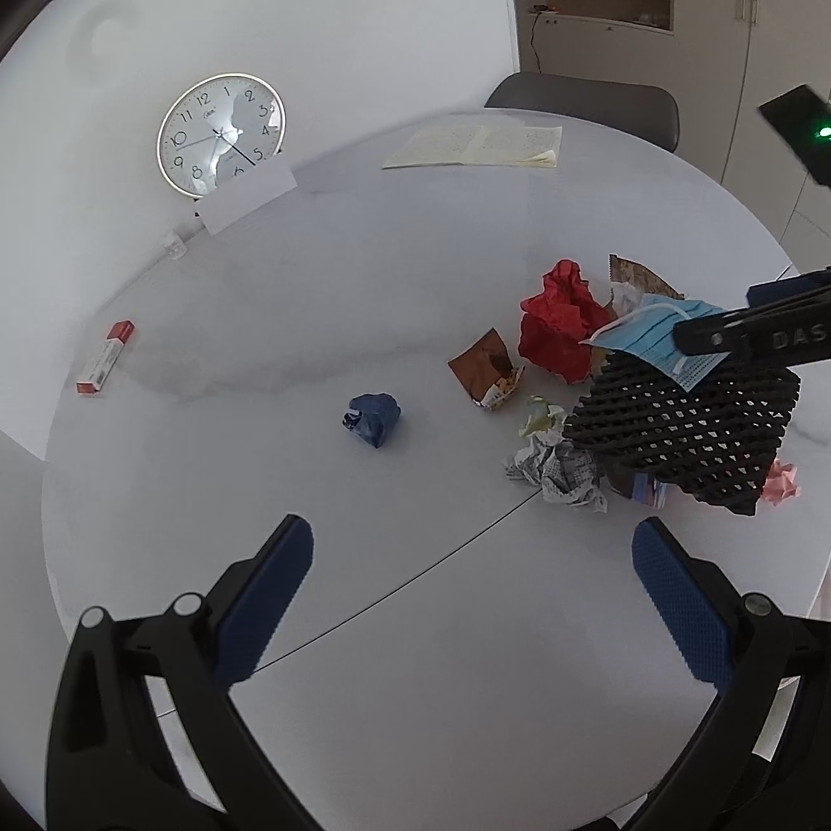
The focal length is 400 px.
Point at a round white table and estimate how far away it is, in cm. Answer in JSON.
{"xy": [287, 307], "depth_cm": 41.8}
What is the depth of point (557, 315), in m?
0.259
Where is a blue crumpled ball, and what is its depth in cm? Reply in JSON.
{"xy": [373, 419], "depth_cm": 29.2}
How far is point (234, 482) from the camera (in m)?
0.310
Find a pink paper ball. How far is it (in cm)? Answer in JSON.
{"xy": [780, 483], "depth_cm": 23.7}
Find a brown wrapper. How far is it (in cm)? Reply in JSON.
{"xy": [486, 374], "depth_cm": 31.9}
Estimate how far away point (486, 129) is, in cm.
64.2
